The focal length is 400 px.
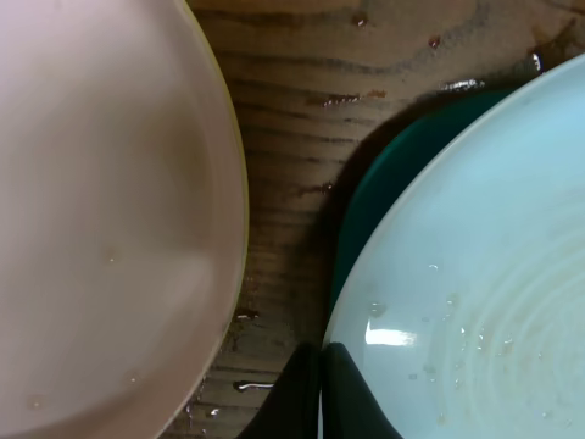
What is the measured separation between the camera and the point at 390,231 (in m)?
0.107

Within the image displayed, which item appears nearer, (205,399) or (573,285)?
(573,285)

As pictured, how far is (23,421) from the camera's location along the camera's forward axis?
0.436 ft

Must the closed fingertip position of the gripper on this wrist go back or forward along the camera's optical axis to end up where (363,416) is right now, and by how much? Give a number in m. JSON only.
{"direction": "back", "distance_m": 0.035}

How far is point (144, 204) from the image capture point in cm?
12.1

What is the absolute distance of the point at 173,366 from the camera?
0.127m

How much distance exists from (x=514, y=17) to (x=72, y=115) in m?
0.135

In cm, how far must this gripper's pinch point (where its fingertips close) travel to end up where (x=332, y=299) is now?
3.5

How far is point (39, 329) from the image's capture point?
0.129 metres

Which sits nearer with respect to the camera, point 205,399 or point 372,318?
point 372,318

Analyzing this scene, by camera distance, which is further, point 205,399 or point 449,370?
point 205,399

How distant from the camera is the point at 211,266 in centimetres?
12.1

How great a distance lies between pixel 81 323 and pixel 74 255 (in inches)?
0.87

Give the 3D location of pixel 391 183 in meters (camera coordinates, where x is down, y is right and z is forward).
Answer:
(-0.011, 0.030, 0.116)

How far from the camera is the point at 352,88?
0.394 ft

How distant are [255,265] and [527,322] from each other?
86 millimetres

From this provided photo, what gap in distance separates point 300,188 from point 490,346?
7.6 cm

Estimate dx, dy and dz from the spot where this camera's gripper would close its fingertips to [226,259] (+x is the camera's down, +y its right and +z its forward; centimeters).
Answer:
(-2.2, -2.6, 2.4)

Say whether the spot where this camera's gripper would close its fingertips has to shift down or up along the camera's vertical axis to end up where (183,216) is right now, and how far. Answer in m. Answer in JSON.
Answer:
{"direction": "up", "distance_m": 0.035}

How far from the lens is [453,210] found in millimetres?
105

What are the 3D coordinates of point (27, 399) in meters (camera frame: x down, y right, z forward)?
(0.058, -0.085, 0.132)

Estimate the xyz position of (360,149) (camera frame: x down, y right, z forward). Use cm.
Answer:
(-2.2, 2.1, 12.3)

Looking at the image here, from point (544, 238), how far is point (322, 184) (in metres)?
0.067

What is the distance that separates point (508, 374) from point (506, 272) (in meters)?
0.034

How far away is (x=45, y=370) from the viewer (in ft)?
0.429
